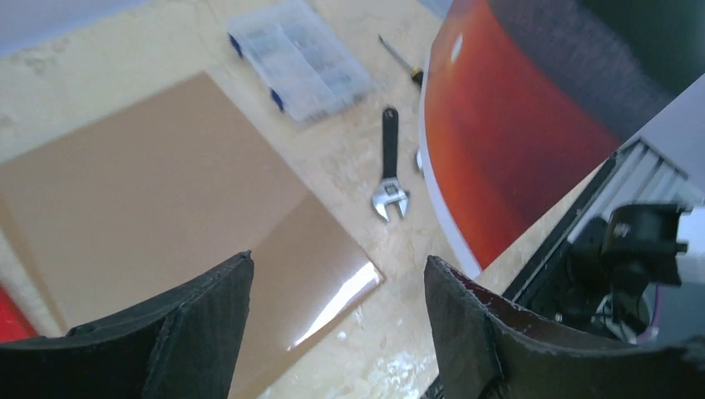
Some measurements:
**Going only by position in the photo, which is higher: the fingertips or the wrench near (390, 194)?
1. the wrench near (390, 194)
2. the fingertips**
1.

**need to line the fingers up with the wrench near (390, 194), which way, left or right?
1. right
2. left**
1.

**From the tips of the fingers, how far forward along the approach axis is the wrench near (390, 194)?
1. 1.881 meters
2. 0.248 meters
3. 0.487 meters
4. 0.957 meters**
2.

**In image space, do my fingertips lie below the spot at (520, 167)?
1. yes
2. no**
1.

